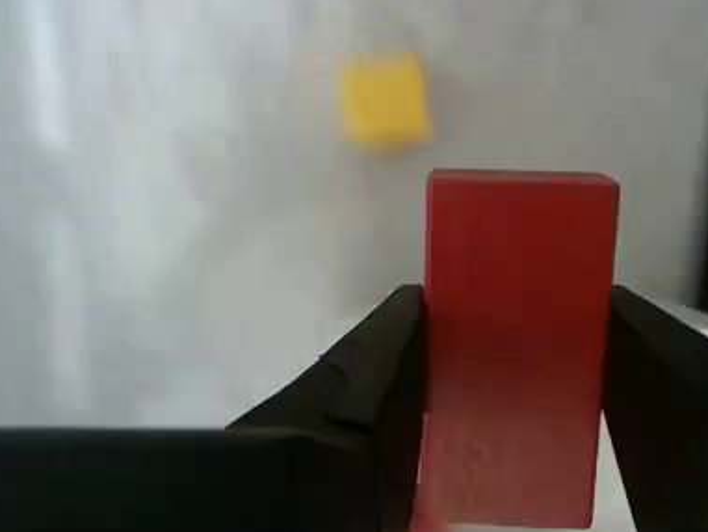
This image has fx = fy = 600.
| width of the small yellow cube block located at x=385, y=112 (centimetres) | 3 |
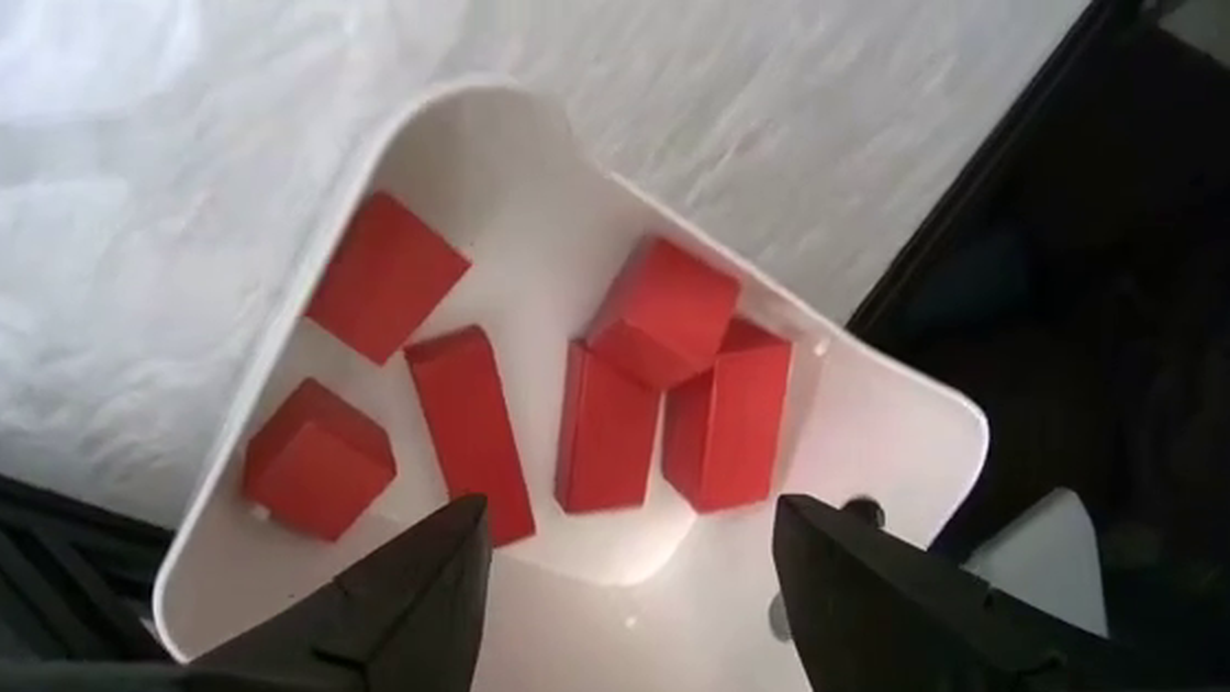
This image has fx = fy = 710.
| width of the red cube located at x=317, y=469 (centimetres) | 4 |
